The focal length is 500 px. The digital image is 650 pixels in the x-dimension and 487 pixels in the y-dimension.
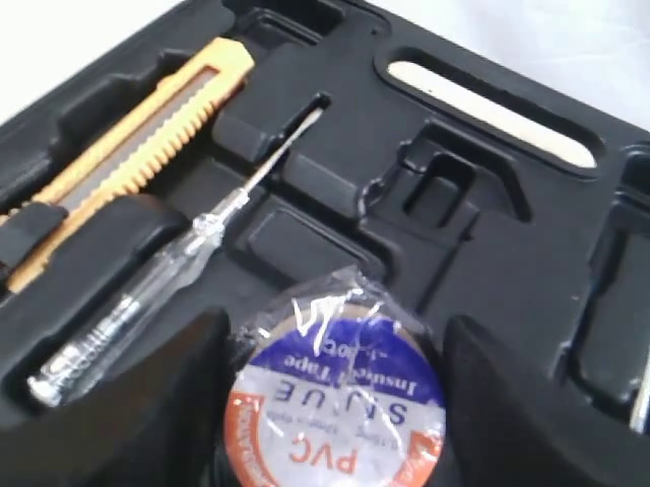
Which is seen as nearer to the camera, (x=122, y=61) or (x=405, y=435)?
(x=405, y=435)

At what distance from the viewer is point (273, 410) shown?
10.2 centimetres

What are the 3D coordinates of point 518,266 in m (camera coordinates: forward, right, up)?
(0.167, 0.065, -0.014)

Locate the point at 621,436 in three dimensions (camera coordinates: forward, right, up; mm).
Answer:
(69, 41, -29)

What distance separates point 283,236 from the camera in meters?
0.175

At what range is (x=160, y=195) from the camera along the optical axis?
0.603 feet

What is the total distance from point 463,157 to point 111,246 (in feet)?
0.435

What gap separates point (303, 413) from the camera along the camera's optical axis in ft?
0.333

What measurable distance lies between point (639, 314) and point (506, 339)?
5.1 cm

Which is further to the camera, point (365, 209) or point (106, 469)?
point (365, 209)

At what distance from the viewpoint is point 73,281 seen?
15.0 cm

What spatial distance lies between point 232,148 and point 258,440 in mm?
118

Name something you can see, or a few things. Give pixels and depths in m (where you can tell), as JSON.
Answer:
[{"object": "orange utility knife", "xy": [132, 142], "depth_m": 0.188}, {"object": "clear test pen", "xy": [152, 295]}, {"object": "tape roll", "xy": [337, 392], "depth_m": 0.104}]

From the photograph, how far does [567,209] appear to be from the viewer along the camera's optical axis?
0.597 ft

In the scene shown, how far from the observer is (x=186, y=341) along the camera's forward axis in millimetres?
97

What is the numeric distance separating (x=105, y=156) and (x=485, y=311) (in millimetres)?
144

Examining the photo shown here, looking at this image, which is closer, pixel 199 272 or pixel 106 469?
pixel 106 469

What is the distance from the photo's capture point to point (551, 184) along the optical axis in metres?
0.188
